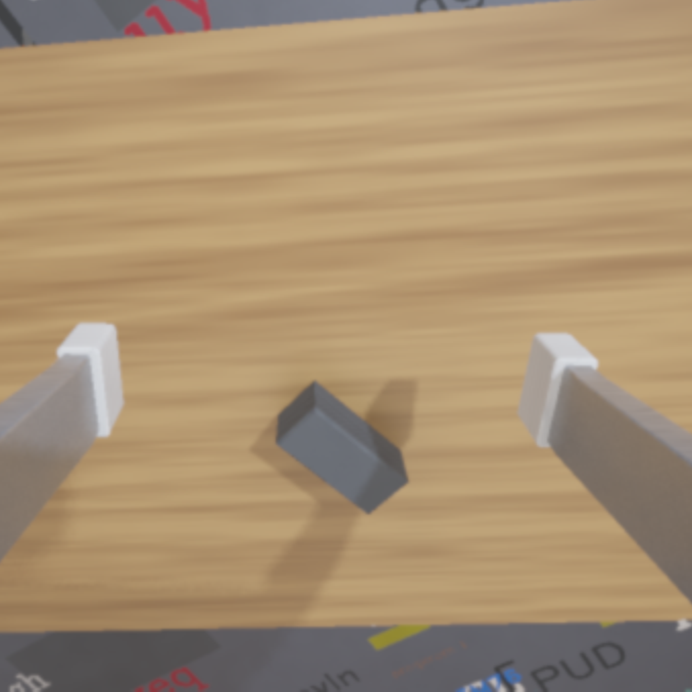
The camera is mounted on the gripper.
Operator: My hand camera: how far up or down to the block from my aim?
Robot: Moving 47 mm down aligns it.
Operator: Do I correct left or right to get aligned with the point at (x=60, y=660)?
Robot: I'd say left.
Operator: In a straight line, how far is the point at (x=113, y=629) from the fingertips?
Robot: 196 mm from the fingertips.
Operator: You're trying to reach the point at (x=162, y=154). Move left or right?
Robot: Should be left.
